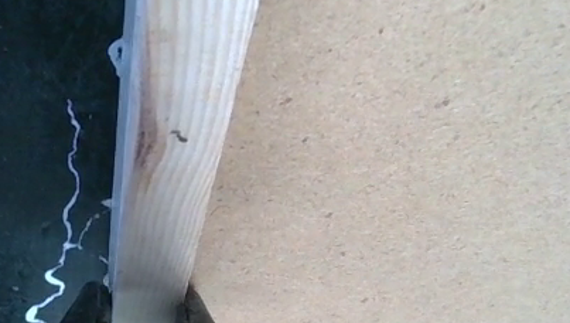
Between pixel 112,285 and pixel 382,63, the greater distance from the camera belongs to pixel 112,285.
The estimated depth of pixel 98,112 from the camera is 11.6 centimeters.
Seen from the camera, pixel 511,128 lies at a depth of 12.5 centimeters.
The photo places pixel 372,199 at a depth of 13.4 centimeters.
